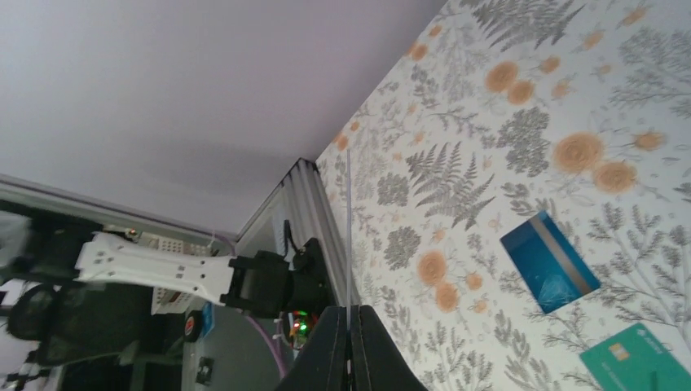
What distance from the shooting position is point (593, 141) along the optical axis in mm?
328

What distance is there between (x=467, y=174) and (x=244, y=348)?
0.537 m

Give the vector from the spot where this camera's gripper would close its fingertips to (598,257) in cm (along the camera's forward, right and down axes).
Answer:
(20.2, 21.4, 1.6)

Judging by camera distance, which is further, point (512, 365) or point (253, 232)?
point (253, 232)

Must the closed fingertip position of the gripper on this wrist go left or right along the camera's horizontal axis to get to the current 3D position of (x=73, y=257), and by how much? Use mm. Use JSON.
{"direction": "left", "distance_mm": 339}

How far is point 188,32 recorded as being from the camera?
52.8 cm

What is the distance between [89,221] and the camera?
460 millimetres

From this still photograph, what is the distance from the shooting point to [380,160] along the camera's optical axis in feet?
1.830

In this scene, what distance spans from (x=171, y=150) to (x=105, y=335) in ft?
5.728

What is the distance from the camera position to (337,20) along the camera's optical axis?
0.568 m

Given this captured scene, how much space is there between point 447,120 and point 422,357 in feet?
0.988

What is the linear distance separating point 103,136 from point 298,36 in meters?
0.380

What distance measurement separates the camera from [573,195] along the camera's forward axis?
328mm

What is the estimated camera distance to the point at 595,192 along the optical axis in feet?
1.031

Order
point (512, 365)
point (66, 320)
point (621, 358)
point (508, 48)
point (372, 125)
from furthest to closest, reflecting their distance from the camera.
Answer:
1. point (66, 320)
2. point (372, 125)
3. point (508, 48)
4. point (512, 365)
5. point (621, 358)

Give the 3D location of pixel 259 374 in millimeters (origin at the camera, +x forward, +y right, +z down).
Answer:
(616, -155, 311)

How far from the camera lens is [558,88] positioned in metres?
0.371

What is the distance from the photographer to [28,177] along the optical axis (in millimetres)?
621

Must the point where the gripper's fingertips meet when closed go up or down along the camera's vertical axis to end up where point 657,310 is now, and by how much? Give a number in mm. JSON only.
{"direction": "down", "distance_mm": 50}

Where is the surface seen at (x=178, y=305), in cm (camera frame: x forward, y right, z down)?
(94.5, -45.9, 28.9)

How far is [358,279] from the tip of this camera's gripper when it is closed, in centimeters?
42.5

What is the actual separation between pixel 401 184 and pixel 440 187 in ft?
0.228

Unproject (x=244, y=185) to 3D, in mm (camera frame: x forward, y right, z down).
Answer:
(762, -224, -29)

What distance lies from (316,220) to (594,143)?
429mm

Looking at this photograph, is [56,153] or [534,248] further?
[56,153]

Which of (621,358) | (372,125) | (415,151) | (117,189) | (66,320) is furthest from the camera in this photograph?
(66,320)

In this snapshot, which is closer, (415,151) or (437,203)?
(437,203)
